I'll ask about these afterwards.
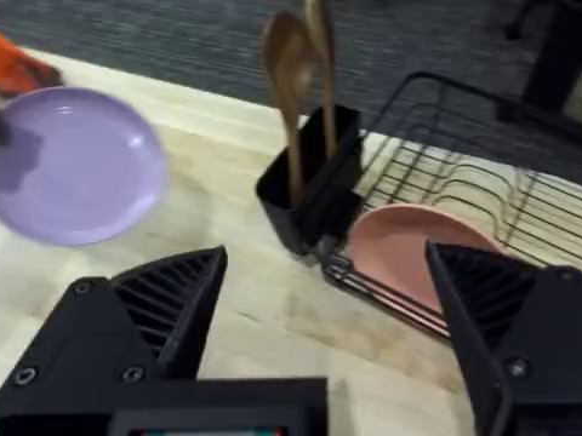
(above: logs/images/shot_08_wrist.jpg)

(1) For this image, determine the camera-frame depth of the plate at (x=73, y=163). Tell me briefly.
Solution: Approximately 47.7 centimetres.
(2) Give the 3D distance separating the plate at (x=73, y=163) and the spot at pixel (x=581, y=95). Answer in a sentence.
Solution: I get 181.2 centimetres.
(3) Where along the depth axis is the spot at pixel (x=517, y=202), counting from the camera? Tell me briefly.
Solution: About 55.0 centimetres.
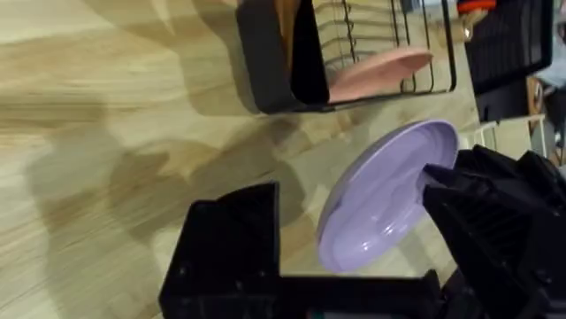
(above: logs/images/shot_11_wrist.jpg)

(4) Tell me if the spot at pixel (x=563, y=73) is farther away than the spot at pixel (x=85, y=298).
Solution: yes
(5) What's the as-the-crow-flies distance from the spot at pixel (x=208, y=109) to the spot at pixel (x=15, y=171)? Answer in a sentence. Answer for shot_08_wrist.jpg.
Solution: That's roughly 31.7 centimetres.
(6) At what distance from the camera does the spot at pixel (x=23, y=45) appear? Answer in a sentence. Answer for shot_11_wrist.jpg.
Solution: Its depth is about 31.5 centimetres.
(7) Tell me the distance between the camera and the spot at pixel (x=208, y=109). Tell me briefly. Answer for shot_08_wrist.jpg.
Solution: Somewhere near 71.1 centimetres.
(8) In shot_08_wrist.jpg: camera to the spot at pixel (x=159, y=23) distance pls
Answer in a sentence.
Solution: I'd say 239.3 centimetres.
